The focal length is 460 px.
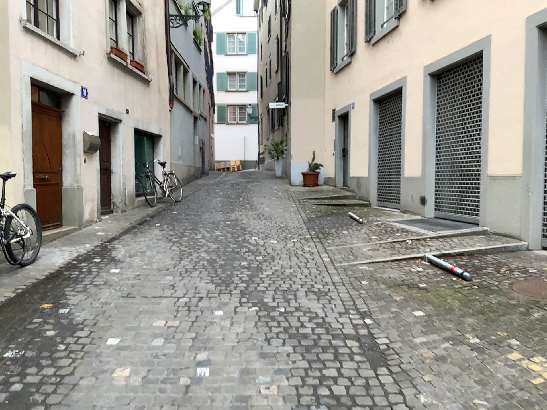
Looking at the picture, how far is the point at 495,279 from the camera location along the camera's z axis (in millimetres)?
4230

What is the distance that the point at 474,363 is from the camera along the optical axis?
2.81m

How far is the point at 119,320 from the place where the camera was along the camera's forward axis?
11.5ft

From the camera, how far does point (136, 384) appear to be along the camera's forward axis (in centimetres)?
261

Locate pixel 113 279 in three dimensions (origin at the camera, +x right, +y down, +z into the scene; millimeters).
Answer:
(-1555, 745, 4562)

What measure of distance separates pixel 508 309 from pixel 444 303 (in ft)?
1.55

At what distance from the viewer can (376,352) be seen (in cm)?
304

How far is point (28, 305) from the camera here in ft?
12.4

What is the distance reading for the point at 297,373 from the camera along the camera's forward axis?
9.10 feet

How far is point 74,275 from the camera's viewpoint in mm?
4695

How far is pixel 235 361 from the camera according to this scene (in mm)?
2918

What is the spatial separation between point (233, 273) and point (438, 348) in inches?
92.4

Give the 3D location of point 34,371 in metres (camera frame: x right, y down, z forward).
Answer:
(-1.40, 1.00, 2.73)

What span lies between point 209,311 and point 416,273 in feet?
7.26

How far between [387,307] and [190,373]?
1811mm

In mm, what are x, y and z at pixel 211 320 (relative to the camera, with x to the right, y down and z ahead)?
(-447, 896, 3557)
